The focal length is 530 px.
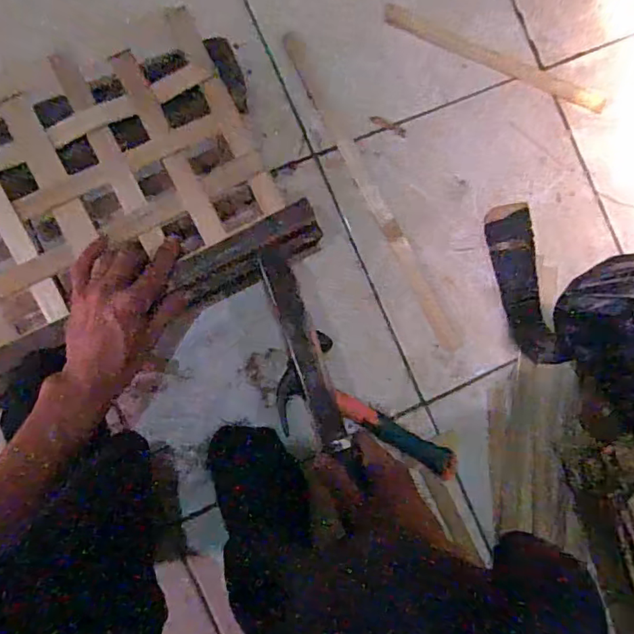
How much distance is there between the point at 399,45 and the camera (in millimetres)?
606

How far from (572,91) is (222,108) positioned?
0.406 meters

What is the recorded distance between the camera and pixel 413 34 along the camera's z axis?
24.00 inches

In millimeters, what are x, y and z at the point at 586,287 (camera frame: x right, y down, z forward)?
(297, -31, 587)

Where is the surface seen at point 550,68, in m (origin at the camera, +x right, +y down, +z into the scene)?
(0.273, -0.290, 0.641)

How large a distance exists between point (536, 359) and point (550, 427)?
7.6 centimetres

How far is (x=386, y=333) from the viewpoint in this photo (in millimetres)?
578

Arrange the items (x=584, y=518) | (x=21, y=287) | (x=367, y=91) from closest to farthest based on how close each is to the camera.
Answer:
(x=21, y=287), (x=584, y=518), (x=367, y=91)

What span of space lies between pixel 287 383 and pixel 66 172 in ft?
0.948

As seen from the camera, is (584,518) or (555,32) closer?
(584,518)

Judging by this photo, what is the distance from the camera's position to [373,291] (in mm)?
580

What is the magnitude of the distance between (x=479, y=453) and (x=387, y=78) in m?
0.426

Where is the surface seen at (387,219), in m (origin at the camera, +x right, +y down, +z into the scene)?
(0.077, -0.106, 0.587)

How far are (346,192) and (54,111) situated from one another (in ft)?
0.959

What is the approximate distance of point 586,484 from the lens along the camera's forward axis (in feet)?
1.763

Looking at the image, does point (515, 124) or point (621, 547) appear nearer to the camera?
point (621, 547)

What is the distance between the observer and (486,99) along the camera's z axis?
627 millimetres

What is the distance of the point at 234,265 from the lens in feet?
1.691

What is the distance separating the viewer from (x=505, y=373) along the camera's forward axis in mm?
583

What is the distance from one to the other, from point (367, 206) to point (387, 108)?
111 mm

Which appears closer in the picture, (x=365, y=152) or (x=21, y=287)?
(x=21, y=287)

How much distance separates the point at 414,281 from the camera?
58.6 centimetres

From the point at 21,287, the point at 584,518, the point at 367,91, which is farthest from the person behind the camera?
the point at 367,91
